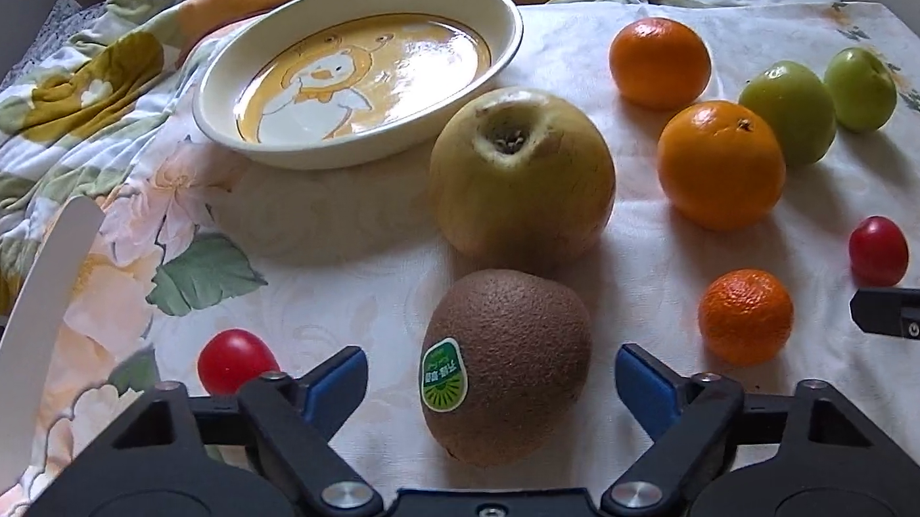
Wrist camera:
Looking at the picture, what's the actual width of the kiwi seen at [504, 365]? roughly 0.047 metres
